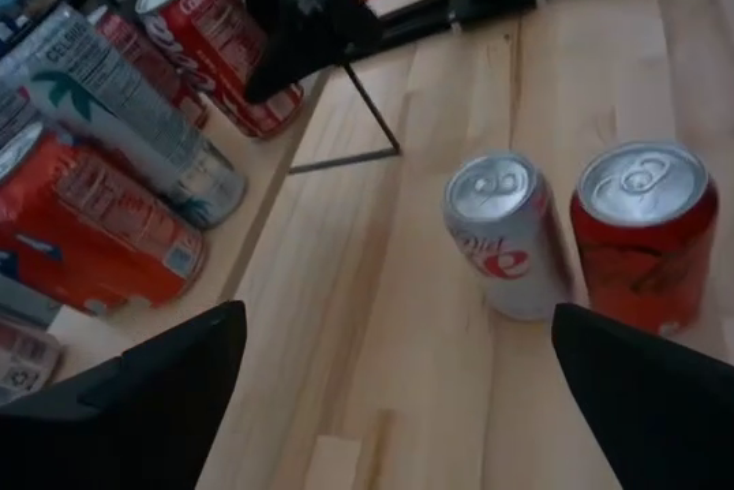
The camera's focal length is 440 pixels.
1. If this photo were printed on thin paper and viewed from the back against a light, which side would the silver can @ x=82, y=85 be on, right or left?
right
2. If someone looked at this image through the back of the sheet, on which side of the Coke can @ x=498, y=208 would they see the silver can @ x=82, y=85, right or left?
right
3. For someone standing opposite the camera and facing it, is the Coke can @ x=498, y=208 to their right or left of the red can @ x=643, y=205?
right
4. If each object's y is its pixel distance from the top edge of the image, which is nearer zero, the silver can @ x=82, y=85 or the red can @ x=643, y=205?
the silver can
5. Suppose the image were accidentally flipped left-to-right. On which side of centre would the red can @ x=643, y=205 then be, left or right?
left
